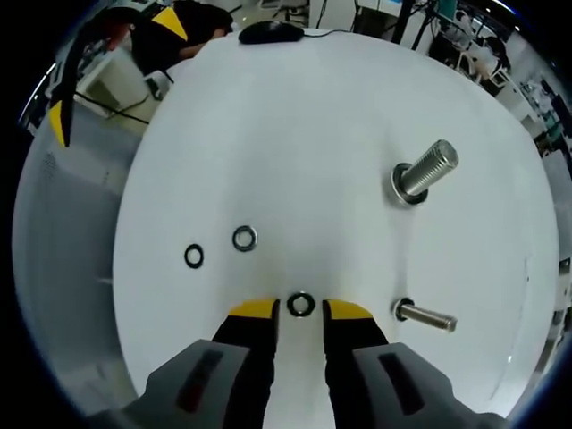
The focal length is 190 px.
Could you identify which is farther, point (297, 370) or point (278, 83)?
point (278, 83)

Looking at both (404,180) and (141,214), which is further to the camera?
(141,214)

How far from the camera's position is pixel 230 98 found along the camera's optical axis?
6.68 inches

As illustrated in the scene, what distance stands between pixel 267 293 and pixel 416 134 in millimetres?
205

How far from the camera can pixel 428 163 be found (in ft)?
0.287

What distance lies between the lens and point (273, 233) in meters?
0.133

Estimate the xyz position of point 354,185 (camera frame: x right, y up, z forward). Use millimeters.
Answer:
(47, 26, 140)

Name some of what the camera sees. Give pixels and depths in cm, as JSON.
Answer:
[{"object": "large bolt", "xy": [422, 173], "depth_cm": 9.6}, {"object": "small bolt", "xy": [425, 315], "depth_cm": 8.4}]

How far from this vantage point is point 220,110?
16.6 cm

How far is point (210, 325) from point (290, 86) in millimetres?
239

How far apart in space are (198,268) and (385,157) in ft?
0.585

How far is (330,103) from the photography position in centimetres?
16.4

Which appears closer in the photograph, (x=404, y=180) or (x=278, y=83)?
(x=404, y=180)

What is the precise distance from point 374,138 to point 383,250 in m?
0.100

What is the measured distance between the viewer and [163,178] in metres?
0.148

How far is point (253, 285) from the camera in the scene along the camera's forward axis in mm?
124

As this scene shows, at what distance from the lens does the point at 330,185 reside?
0.141m

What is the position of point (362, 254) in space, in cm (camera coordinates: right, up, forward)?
(4.9, -2.5, 12.7)
